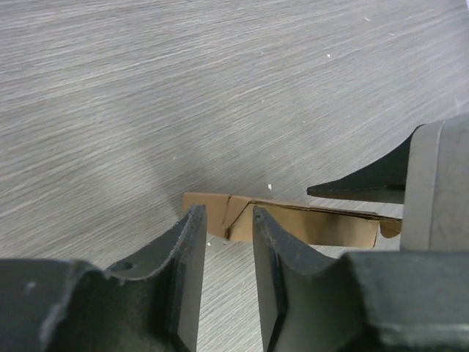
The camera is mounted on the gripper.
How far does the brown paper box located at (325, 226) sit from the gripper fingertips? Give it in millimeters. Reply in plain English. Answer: From the fingertips, the distance to the brown paper box located at (325, 226) comes to 85 mm.
